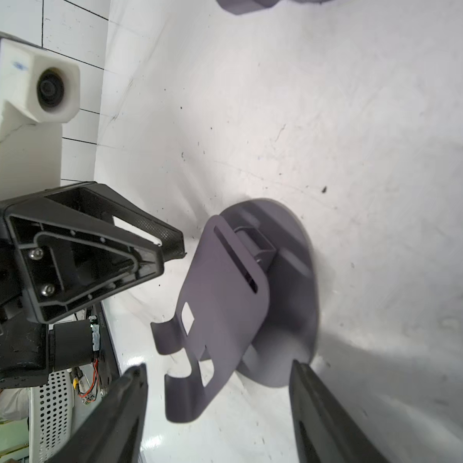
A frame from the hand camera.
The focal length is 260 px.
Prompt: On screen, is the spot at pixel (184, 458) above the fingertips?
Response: No

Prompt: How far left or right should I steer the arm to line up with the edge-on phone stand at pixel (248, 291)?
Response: 1.2 cm right

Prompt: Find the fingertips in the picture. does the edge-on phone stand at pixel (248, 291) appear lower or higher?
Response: Higher

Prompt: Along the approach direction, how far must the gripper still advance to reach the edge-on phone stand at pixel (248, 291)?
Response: Approx. 2.2 cm

